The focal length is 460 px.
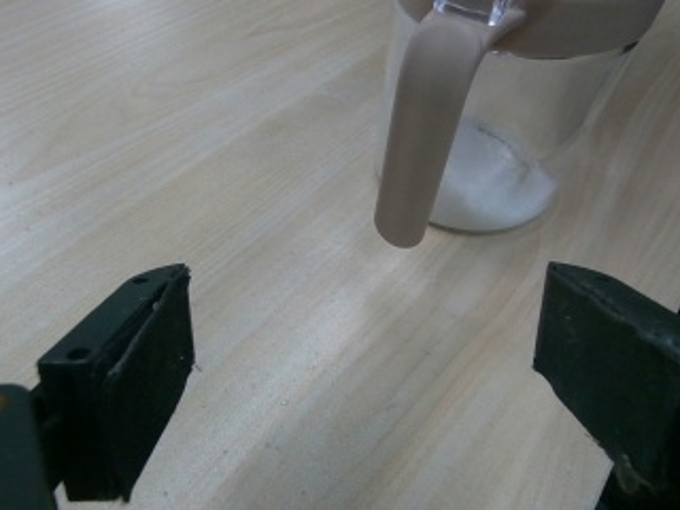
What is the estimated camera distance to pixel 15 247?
0.175 meters

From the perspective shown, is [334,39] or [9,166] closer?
[9,166]

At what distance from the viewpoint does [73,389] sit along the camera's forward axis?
6.2 centimetres

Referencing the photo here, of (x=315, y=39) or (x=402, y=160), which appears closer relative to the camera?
(x=402, y=160)

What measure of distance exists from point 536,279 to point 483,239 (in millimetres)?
26

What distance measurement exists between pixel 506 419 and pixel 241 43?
0.819 feet

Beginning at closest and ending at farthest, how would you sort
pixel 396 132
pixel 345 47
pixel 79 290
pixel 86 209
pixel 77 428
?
pixel 77 428, pixel 396 132, pixel 79 290, pixel 86 209, pixel 345 47

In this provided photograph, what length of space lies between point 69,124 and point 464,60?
200 mm

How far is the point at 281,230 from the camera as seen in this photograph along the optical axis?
0.614 ft

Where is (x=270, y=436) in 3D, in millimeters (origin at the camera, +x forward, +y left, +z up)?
(137, 21, -54)

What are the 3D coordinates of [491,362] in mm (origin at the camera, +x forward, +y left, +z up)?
(155, -51, -36)

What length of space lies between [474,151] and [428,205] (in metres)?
0.034

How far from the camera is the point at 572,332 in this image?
0.085m

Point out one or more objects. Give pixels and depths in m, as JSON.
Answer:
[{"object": "jar", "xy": [504, 137], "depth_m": 0.153}]

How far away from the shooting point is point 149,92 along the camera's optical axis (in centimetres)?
24.3

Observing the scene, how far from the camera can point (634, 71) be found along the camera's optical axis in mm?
273

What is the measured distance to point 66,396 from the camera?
62mm

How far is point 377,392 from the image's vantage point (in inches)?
5.79
